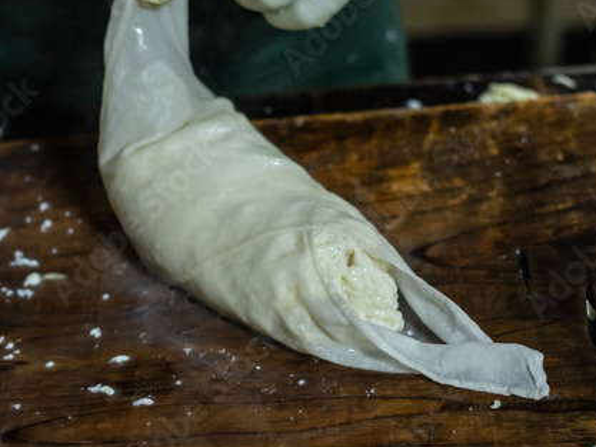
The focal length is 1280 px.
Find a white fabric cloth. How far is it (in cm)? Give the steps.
Location: (262, 200)
Edges: (112, 12), (532, 397)
Apparent span = √((532 - 112)² + (397 - 12)²) = 570 px
Actual span ≈ 31.9 cm
Distance = focal length × actual span / apparent span = 1280 × 31.9 / 570 = 71.6 cm
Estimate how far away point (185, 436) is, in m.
0.64
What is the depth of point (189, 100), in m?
0.78
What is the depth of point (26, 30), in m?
0.87
